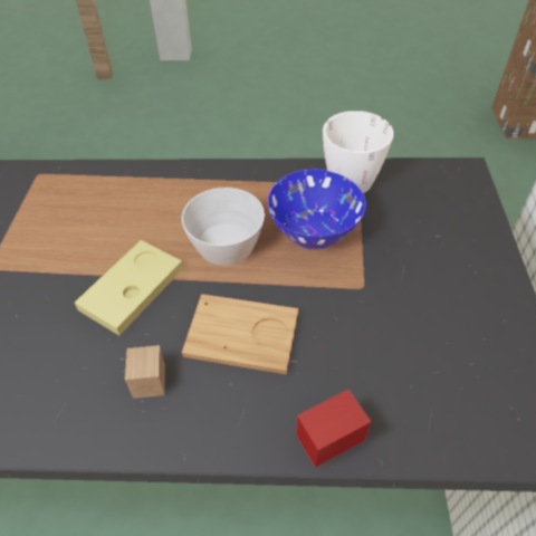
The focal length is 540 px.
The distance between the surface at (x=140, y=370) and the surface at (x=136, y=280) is 153 millimetres.
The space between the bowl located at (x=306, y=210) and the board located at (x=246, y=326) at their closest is 92 millimetres.
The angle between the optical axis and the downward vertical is 40 deg.
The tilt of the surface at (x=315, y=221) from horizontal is 0 deg.
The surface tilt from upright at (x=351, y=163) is 8 deg.
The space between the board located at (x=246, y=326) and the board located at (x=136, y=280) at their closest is 53 millimetres.
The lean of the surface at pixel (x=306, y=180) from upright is 21 deg.
